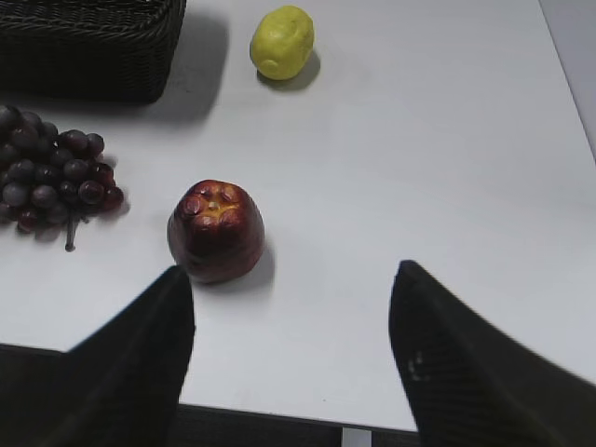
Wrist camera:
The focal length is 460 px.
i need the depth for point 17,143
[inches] 14.9
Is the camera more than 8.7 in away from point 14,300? Yes
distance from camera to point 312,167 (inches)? 17.8
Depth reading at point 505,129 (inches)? 18.8
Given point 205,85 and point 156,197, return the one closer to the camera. point 156,197
